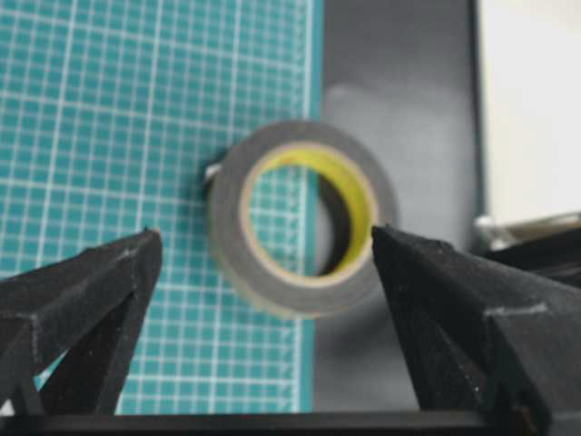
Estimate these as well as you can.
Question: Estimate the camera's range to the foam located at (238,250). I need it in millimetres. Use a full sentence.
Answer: The z-distance from the camera to the foam located at (238,250) is 316 mm.

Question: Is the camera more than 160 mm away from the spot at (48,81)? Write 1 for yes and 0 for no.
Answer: 1

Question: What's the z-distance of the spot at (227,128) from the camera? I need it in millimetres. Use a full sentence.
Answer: From where the picture was taken, the spot at (227,128) is about 362 mm away.

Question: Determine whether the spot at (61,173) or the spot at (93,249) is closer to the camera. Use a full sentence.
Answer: Of the spot at (61,173) and the spot at (93,249), the one in front from the camera's view is the spot at (93,249).

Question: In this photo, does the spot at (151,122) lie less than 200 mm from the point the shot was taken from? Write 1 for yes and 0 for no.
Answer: 0

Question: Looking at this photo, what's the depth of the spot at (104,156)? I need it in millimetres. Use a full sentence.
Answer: In this image, the depth of the spot at (104,156) is roughly 336 mm.

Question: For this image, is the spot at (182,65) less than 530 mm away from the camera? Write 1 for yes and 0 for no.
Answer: 1

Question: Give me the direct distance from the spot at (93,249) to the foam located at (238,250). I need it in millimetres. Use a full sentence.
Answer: As the crow flies, the spot at (93,249) to the foam located at (238,250) is 182 mm.

